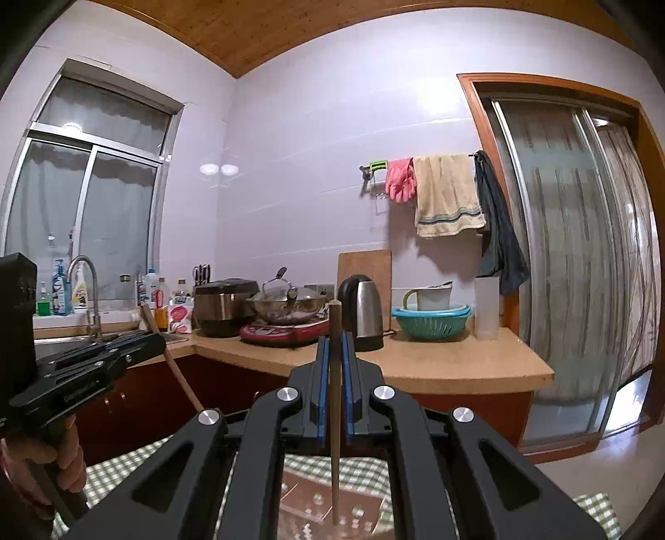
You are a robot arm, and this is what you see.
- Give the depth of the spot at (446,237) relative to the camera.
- The camera is 102.2 centimetres from the spot at (446,237).
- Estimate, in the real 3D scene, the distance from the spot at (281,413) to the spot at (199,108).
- roughly 216.7 centimetres
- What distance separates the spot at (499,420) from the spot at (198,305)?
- approx 115.9 centimetres
